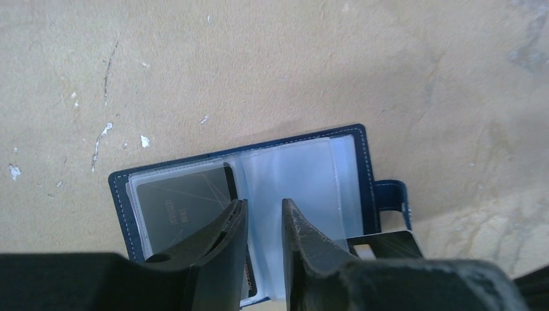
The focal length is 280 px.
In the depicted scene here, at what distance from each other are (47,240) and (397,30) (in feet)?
0.824

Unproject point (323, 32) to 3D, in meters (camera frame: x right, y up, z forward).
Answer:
(0.028, 0.079, 0.174)

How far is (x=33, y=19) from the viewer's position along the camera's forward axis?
0.148 metres

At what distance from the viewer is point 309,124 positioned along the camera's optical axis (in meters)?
0.178

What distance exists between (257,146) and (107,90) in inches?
3.60

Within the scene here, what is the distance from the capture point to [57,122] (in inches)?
6.09

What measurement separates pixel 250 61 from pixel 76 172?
0.393 feet

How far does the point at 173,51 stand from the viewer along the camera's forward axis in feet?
0.528

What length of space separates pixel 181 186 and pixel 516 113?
24.2cm

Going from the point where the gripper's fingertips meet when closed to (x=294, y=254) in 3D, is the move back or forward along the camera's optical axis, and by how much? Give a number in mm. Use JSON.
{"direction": "back", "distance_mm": 71}

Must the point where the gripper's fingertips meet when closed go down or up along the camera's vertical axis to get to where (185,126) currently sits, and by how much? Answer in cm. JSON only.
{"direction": "up", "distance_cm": 4.4}

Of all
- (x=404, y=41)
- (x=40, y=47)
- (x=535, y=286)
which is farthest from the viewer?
(x=404, y=41)

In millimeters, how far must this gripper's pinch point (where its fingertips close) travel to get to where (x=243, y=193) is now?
27

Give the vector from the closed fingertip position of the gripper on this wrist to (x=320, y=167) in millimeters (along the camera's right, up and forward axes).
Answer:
(34, 19, 29)

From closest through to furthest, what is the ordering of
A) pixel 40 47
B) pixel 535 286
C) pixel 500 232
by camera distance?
1. pixel 535 286
2. pixel 40 47
3. pixel 500 232

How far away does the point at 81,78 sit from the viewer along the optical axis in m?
0.154

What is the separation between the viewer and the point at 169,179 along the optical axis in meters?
0.164

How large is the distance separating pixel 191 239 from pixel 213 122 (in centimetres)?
9.4

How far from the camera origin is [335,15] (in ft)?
0.570

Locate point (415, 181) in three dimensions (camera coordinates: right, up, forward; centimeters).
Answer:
(9.7, -1.7, 19.5)

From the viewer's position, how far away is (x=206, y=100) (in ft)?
0.547

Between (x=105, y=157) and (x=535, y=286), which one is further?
(x=105, y=157)

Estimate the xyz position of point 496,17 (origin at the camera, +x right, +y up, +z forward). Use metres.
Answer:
(0.152, 0.098, 0.192)

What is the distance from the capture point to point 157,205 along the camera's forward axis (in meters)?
0.164

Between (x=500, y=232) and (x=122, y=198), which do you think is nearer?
(x=122, y=198)

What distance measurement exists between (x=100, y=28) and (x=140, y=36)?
0.069 ft

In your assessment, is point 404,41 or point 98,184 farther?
point 404,41
